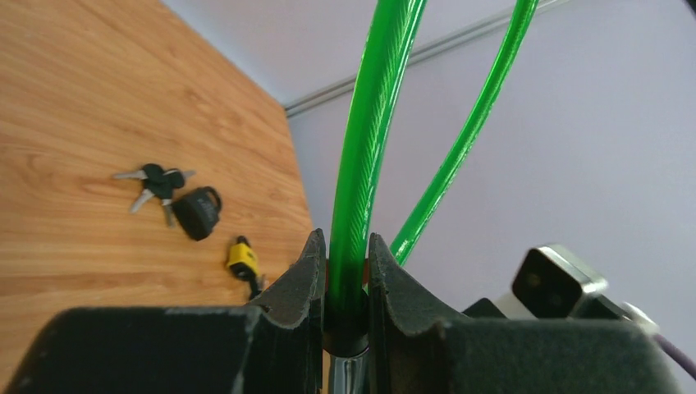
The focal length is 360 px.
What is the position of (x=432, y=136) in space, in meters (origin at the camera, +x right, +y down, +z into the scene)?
(0.192, -0.156, 0.870)

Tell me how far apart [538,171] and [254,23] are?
67.1 cm

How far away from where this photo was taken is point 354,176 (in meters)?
0.102

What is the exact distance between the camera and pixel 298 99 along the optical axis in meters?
0.964

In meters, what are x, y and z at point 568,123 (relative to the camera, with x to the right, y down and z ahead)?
(0.474, -0.170, 0.780)

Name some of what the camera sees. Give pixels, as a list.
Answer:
- green cable [370, 123]

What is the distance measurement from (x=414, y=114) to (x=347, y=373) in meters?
0.842

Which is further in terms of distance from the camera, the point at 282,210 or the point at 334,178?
the point at 334,178

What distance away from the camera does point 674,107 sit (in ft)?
2.379

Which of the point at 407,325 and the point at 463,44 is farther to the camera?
the point at 463,44

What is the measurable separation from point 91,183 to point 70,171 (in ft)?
0.068

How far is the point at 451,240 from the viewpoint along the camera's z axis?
81.3cm

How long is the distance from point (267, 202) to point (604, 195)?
0.691 meters

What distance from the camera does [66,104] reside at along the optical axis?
0.341m

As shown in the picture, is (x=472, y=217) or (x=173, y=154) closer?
(x=173, y=154)

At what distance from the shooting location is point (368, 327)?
4.44 inches

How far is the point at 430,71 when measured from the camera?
89.8 centimetres

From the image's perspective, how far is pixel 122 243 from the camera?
350 millimetres
